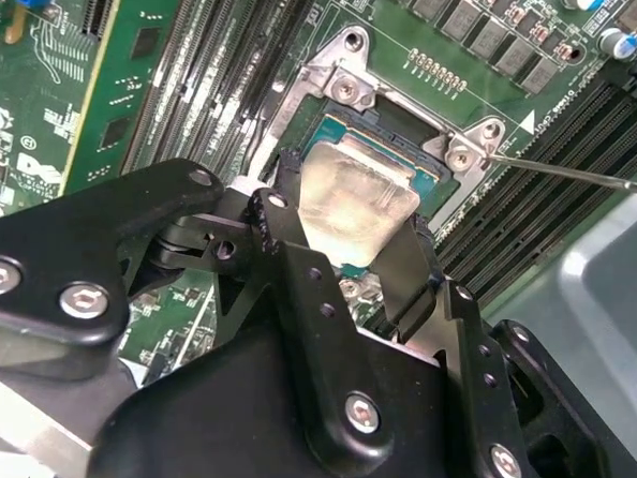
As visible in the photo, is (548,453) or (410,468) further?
(548,453)

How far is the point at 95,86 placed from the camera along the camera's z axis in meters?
0.106

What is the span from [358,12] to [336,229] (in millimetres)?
70

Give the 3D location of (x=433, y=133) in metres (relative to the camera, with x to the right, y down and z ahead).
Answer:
(0.039, -0.036, 0.143)

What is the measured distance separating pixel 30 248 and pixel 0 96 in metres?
0.112

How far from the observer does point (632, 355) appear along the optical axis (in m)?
0.137

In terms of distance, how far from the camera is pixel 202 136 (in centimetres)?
14.6

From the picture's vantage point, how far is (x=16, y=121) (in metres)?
0.146

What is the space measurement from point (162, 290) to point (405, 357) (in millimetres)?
136

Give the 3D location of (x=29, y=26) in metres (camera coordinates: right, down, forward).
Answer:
(-0.089, -0.065, 0.128)

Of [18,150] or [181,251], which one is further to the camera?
[18,150]

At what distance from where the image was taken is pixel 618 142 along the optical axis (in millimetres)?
143

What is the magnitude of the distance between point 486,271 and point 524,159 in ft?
0.169

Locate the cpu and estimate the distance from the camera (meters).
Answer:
(353,206), 0.146 meters

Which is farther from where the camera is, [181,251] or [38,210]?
[181,251]

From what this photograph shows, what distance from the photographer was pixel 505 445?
7.1 centimetres

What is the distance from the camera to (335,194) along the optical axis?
0.143 meters

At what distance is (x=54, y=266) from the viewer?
0.063 meters
